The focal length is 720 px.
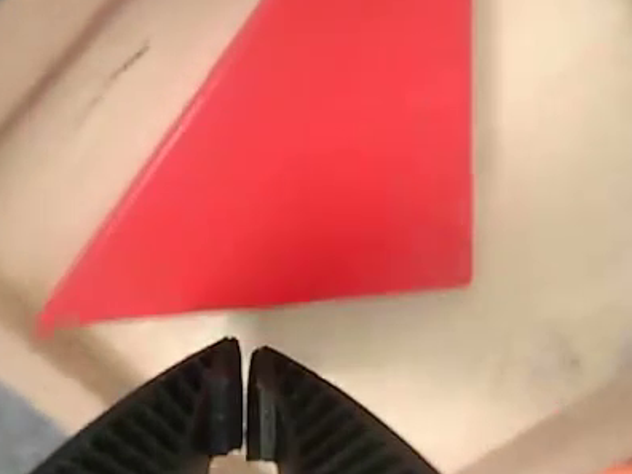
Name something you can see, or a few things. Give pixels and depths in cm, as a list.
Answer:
- red triangle (316, 139): 10.2 cm

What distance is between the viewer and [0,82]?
9.9 cm

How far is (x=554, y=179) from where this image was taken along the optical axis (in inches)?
4.36

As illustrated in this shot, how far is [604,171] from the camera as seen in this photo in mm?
110

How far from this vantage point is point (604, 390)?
0.422 feet

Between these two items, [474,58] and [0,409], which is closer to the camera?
[474,58]

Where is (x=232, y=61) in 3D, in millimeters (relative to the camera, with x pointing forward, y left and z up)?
(97, 11, 24)

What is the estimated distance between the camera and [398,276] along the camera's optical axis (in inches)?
4.49

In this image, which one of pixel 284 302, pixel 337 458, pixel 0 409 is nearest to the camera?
pixel 337 458

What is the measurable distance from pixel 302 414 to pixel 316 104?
0.143 ft

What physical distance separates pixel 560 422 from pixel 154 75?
3.64 inches

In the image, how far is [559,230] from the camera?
115 mm

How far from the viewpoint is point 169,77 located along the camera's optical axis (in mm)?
103

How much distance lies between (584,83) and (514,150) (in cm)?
1.3

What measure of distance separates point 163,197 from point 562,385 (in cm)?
7.8

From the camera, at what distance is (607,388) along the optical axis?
129mm

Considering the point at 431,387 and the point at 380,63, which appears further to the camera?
the point at 431,387

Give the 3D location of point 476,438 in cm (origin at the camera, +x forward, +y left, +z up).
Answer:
(13.6, -3.0, -3.8)
